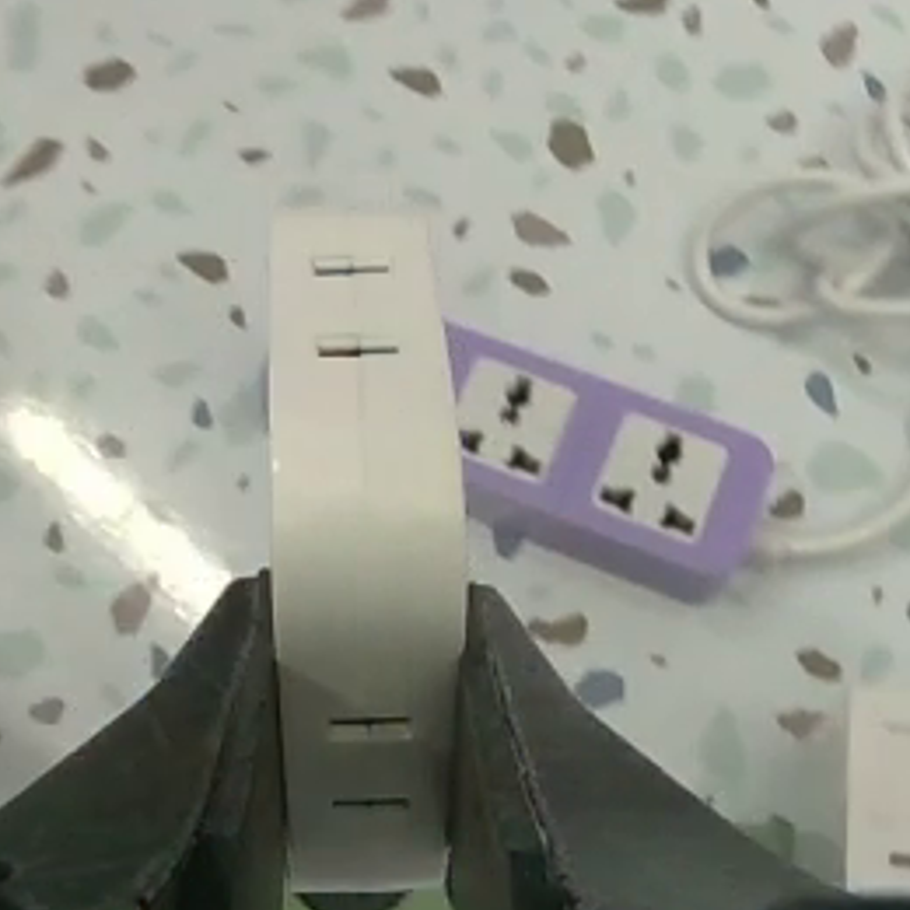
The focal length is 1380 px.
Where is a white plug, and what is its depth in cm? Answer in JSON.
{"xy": [369, 498], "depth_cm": 12.5}
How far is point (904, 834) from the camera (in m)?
0.324
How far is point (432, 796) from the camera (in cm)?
13.3
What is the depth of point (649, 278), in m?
0.476
